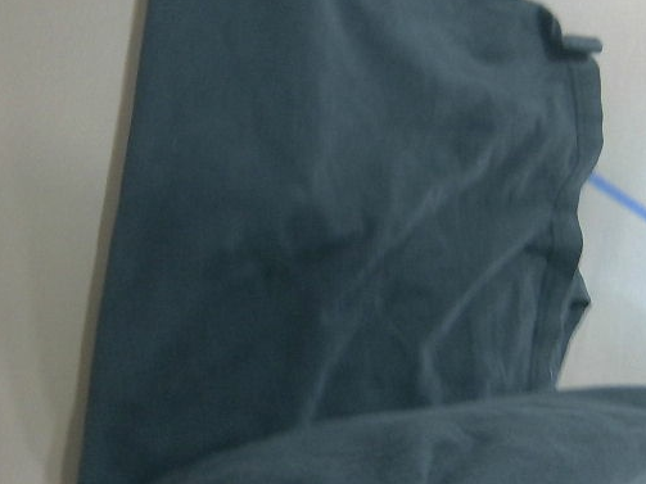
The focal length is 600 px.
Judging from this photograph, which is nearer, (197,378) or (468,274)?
(197,378)

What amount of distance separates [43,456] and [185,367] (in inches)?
2.84

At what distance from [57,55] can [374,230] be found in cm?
18.7

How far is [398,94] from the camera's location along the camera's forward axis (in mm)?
367

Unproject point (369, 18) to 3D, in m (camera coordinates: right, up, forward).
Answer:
(0.027, 0.130, 0.351)

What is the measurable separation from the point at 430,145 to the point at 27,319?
24.9 centimetres

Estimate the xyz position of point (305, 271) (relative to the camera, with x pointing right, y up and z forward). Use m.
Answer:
(-0.010, -0.017, 0.334)

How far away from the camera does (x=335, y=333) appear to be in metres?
0.344

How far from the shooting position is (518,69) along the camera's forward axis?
0.424m

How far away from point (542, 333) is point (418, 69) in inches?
8.51

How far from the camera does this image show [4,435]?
25.8cm

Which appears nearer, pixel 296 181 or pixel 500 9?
pixel 296 181

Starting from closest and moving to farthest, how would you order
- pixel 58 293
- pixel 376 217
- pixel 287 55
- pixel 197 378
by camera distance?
1. pixel 58 293
2. pixel 197 378
3. pixel 287 55
4. pixel 376 217

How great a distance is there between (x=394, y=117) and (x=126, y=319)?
195mm

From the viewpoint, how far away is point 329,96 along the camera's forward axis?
1.108 ft

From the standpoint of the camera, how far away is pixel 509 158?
1.386 ft

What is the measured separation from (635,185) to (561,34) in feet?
0.538

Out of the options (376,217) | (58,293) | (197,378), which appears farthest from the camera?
(376,217)

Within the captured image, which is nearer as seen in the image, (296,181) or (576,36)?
(296,181)

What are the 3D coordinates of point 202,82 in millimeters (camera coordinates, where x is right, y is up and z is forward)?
(-59, 79, 300)

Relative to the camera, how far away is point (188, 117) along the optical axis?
0.297 metres

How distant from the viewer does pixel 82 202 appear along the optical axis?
27.4 cm

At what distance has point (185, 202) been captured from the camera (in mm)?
296
